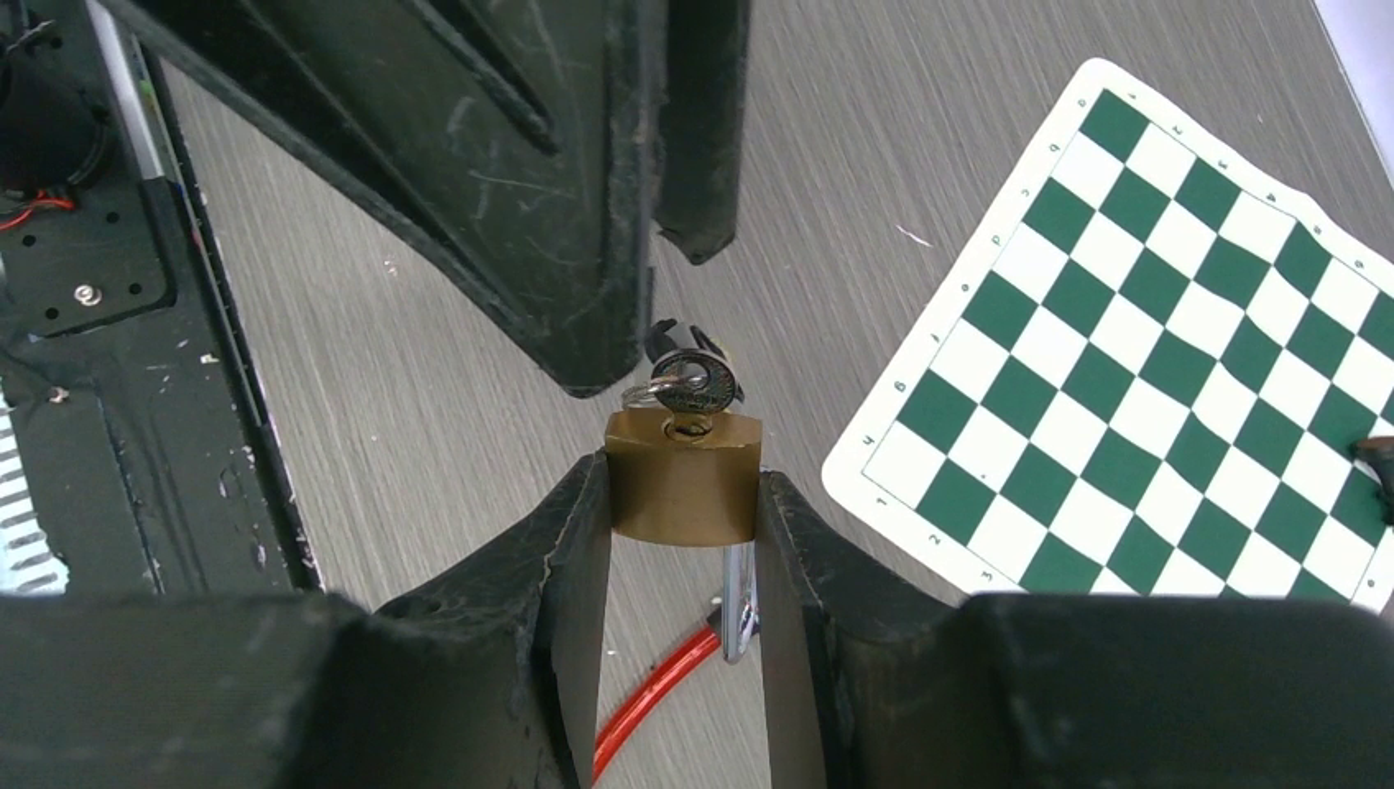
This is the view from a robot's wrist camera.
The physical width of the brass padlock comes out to 0.03 m.
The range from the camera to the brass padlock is 0.13 m.
